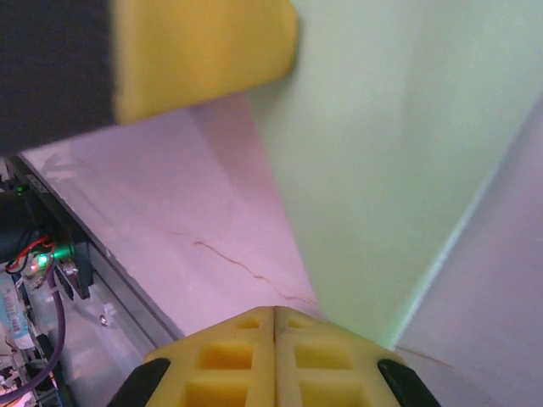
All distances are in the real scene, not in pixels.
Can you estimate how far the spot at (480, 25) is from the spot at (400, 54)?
approx. 13 millimetres

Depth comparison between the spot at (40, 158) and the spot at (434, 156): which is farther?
the spot at (40, 158)

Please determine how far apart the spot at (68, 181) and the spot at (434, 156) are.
approx. 257 millimetres

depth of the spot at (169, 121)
approx. 125 millimetres

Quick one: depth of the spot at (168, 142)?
approx. 130 millimetres

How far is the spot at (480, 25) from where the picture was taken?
approx. 52 millimetres

